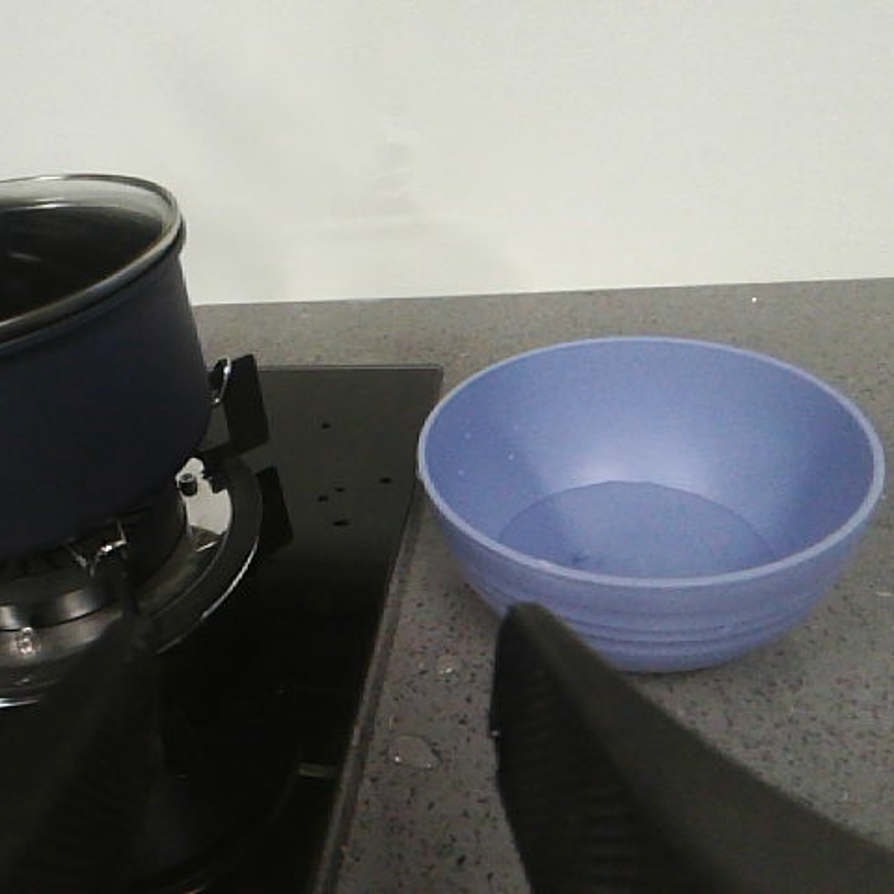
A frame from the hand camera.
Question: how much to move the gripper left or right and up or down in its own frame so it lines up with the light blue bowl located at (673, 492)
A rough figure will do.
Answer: 14 centimeters right; 9 centimeters down

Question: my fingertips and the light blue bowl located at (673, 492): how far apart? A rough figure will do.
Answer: 30 centimeters

